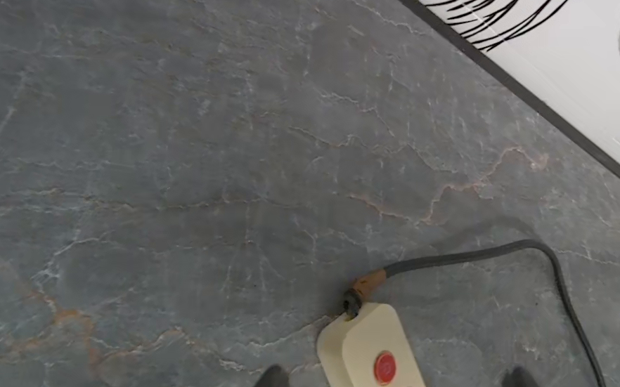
[request] What's the depth of the point at 59,153 in this frame?
[reply] 262 millimetres
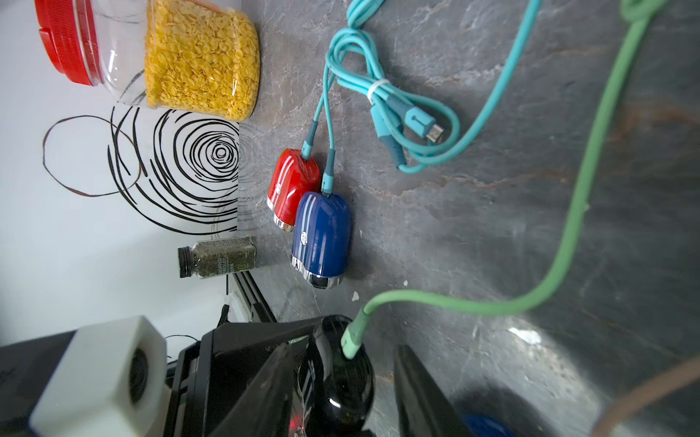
[request] What's the depth of the point at 55,234 in this frame?
[reply] 404 millimetres
